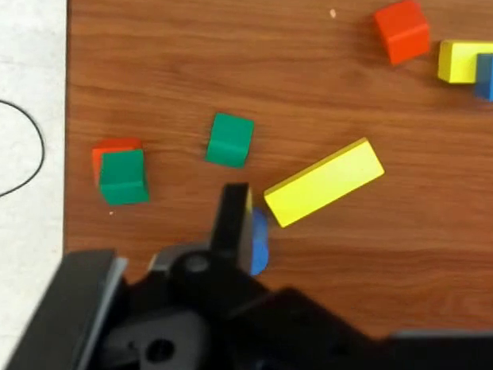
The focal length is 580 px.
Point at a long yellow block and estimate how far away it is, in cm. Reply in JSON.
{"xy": [314, 187], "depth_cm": 45.0}
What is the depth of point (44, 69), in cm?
115.2
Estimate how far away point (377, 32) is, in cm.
43.7
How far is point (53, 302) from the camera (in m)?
0.10
